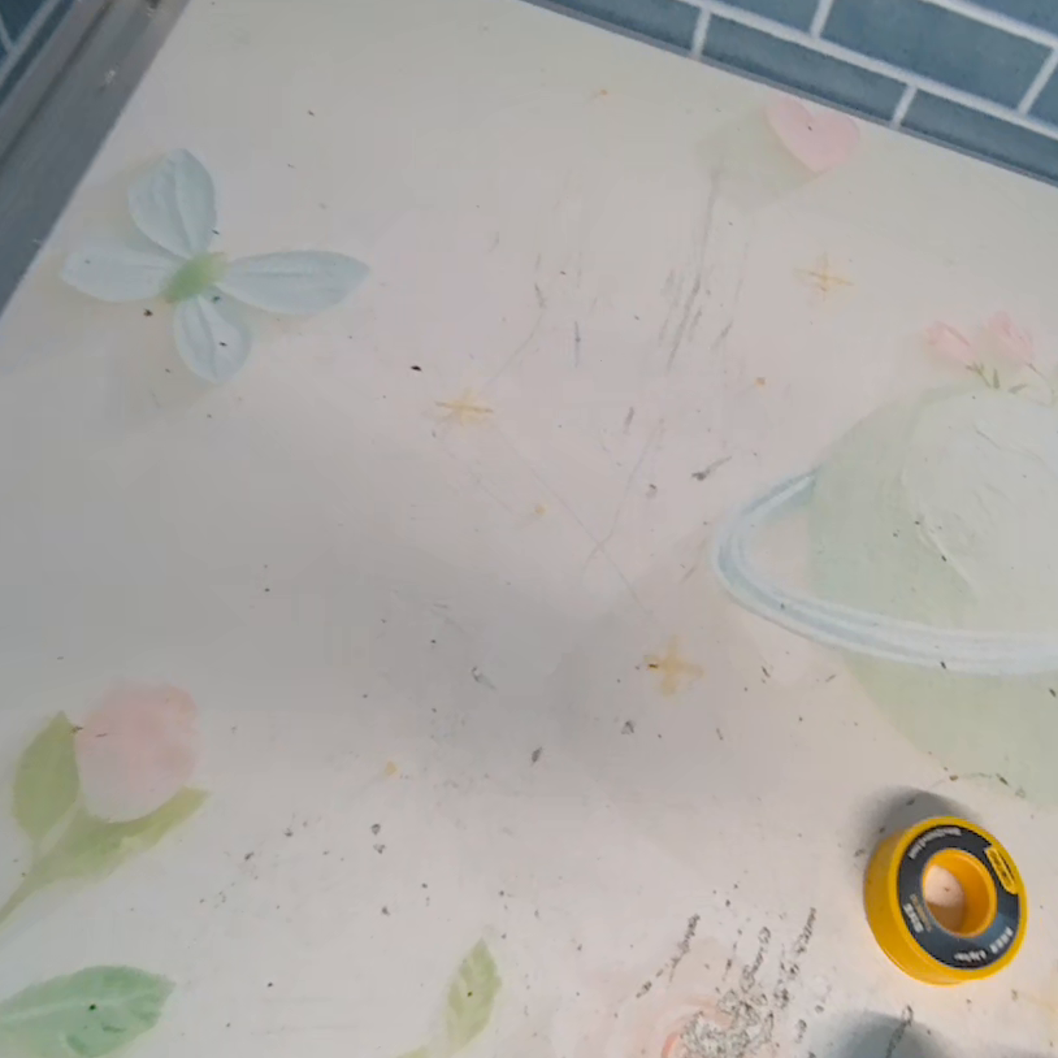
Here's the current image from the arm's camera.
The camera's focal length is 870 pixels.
<question>Which side edge, left or right, would the black-faced yellow spool leave the frame through if it took the longest horizontal path out? Return JSON.</question>
<answer>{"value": "left"}</answer>
<question>Looking at a transparency of this image from the side where it reads correctly, is the black-faced yellow spool to the left or right? Return JSON.</question>
<answer>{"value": "right"}</answer>
